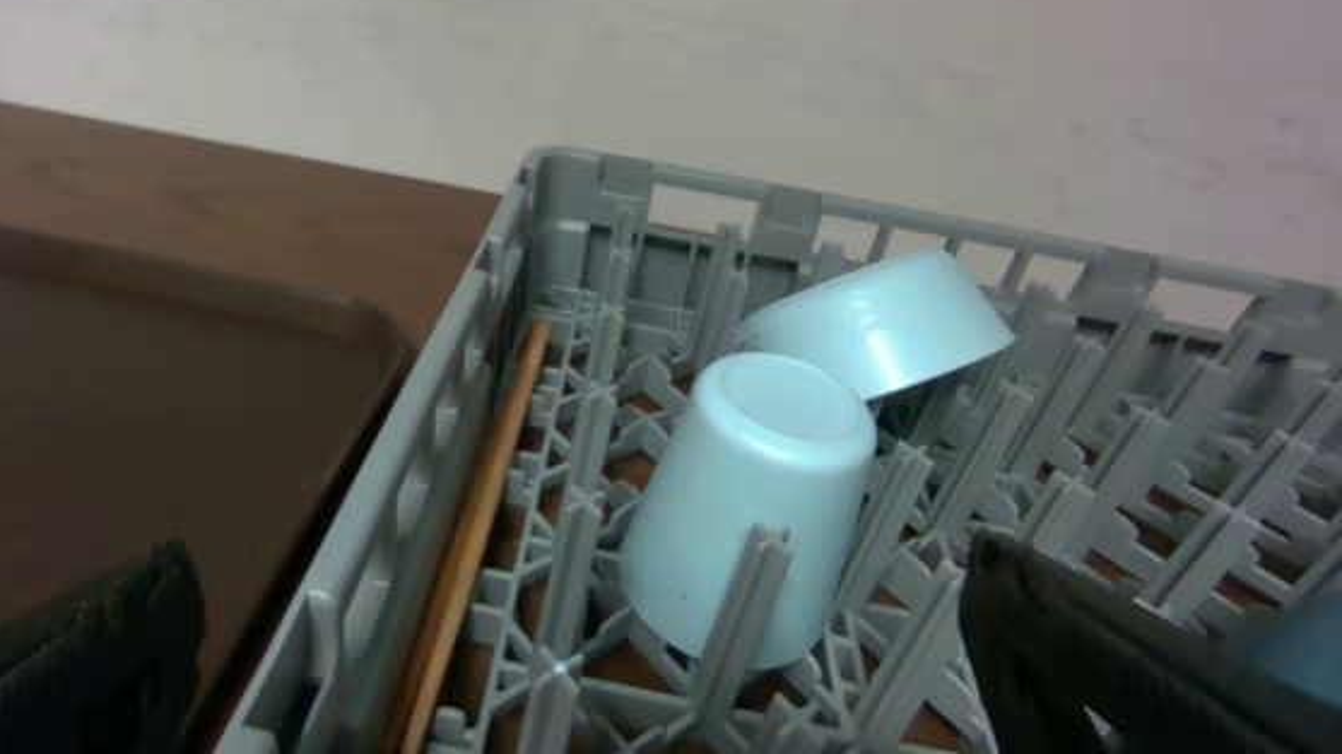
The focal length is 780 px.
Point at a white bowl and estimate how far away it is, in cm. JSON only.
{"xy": [895, 321], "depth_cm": 30.0}
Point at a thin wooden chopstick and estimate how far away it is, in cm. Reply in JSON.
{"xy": [461, 569], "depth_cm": 27.6}
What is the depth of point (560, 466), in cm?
33.7
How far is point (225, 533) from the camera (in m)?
0.299
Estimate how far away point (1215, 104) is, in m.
0.517
